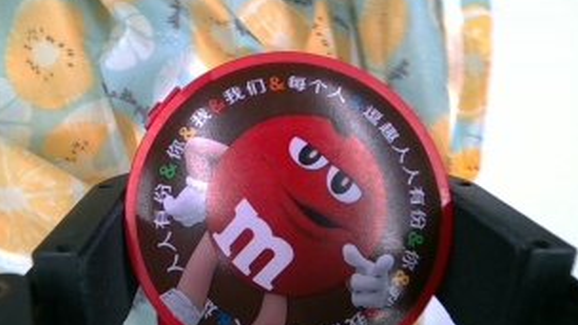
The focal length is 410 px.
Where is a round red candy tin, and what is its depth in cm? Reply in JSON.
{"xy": [288, 217], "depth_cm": 8.1}
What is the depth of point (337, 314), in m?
0.081
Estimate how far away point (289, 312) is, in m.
0.081
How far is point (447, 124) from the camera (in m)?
0.168
